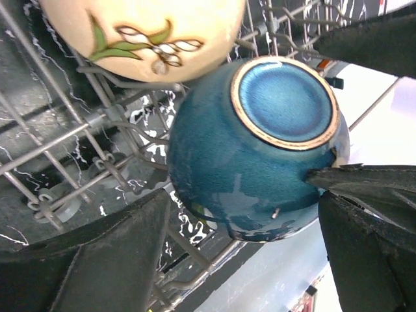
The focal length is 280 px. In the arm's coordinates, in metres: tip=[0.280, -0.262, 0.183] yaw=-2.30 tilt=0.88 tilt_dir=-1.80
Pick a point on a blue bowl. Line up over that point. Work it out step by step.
Blue bowl: at (236, 162)
Spot straight below the gripper: (242, 192)
Error right in the picture ~ -0.004 m
Error up in the picture ~ 0.019 m
Picture right, in the arm's axes = (cos(yaw), sin(yaw)) = (cos(-2.30), sin(-2.30)) = (-0.666, -0.746)
Picture up, in the arm's axes = (-sin(yaw), cos(yaw)) = (0.746, -0.666)
Move = error right * picture right + error up * picture up = -0.004 * (-0.666, -0.746) + 0.019 * (0.746, -0.666) = (0.017, -0.010) m
Target = tip + move = (0.280, -0.262) + (0.017, -0.010) = (0.297, -0.272) m
Distance to move = sqrt(0.017**2 + (-0.010)**2) = 0.01972 m
Lined up already (within 0.02 m)? 0.01972 < 0.02, so yes
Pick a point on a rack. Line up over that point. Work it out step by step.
Rack: at (41, 149)
Spot straight below the gripper: (242, 192)
Error right in the picture ~ -0.060 m
Error up in the picture ~ 0.003 m
Picture right, in the arm's axes = (cos(yaw), sin(yaw)) = (cos(-2.30), sin(-2.30)) = (-0.666, -0.746)
Picture up, in the arm's axes = (-sin(yaw), cos(yaw)) = (0.746, -0.666)
Move = error right * picture right + error up * picture up = -0.060 * (-0.666, -0.746) + 0.003 * (0.746, -0.666) = (0.042, 0.043) m
Target = tip + move = (0.280, -0.262) + (0.042, 0.043) = (0.322, -0.219) m
Distance to move = sqrt(0.042**2 + 0.043**2) = 0.060 m
Lined up already (within 0.02 m)? 0.060 >= 0.02, so no
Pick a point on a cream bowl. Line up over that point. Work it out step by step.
Cream bowl: at (145, 26)
Spot straight below the gripper: (242, 192)
Error right in the picture ~ -0.017 m
Error up in the picture ~ 0.079 m
Picture right, in the arm's axes = (cos(yaw), sin(yaw)) = (cos(-2.30), sin(-2.30)) = (-0.666, -0.746)
Picture up, in the arm's axes = (-sin(yaw), cos(yaw)) = (0.746, -0.666)
Move = error right * picture right + error up * picture up = -0.017 * (-0.666, -0.746) + 0.079 * (0.746, -0.666) = (0.070, -0.040) m
Target = tip + move = (0.280, -0.262) + (0.070, -0.040) = (0.350, -0.302) m
Distance to move = sqrt(0.070**2 + (-0.040)**2) = 0.081 m
Lined up already (within 0.02 m)? 0.081 >= 0.02, so no
